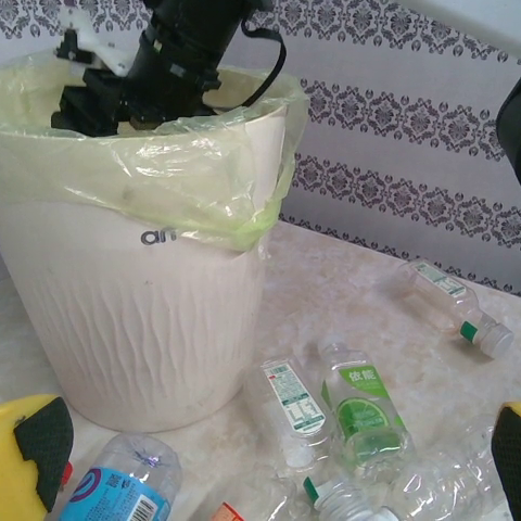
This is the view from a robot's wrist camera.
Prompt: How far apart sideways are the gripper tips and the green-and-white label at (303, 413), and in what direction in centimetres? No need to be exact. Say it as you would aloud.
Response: right two centimetres

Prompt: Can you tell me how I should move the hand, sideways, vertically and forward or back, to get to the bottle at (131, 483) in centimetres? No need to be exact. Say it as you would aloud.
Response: left eleven centimetres / down twenty centimetres / forward thirteen centimetres

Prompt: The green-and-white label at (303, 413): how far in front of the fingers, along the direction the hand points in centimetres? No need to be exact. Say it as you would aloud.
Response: twenty-one centimetres

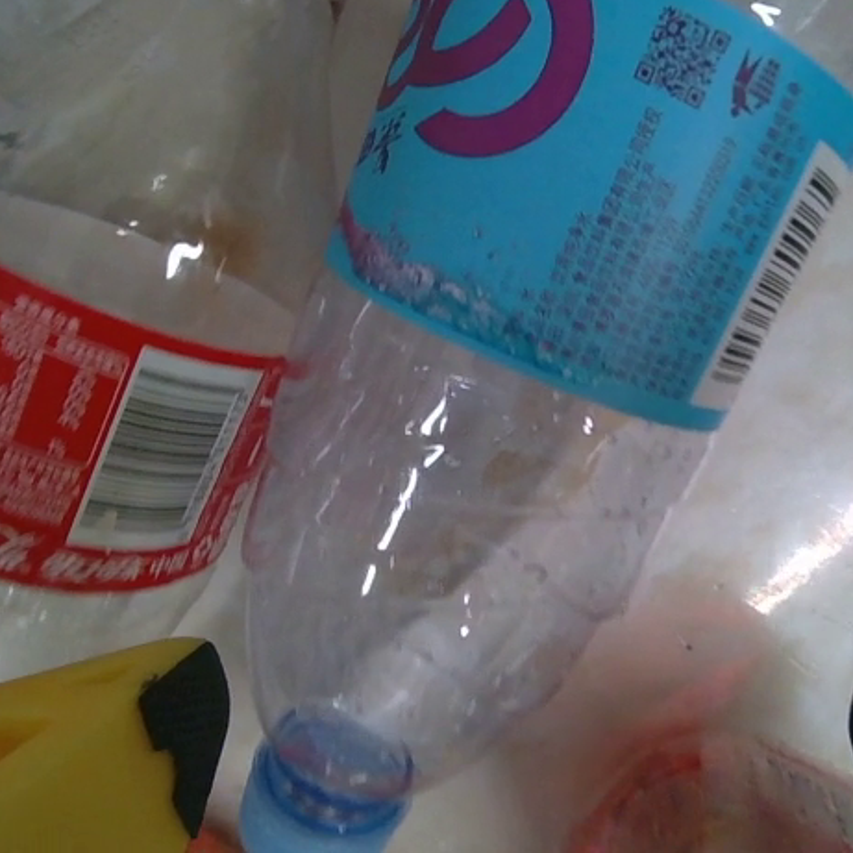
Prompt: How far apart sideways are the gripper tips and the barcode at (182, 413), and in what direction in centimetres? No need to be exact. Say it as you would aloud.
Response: left five centimetres

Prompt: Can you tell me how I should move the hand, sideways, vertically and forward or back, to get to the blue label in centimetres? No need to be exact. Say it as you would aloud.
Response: right one centimetre / up six centimetres / forward two centimetres

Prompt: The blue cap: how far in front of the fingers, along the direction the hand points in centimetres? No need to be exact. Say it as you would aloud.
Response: two centimetres

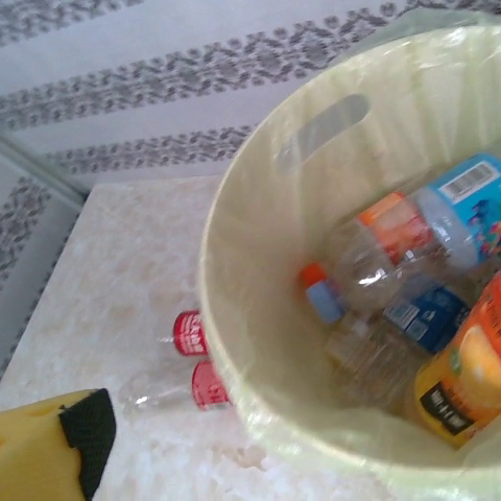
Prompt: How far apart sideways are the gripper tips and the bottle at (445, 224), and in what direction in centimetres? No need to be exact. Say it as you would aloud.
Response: right ten centimetres

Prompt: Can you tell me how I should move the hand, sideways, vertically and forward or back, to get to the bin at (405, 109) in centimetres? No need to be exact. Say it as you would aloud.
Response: right eight centimetres / up four centimetres / forward twenty-seven centimetres

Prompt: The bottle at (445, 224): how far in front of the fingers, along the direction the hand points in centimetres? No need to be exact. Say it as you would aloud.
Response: twenty centimetres

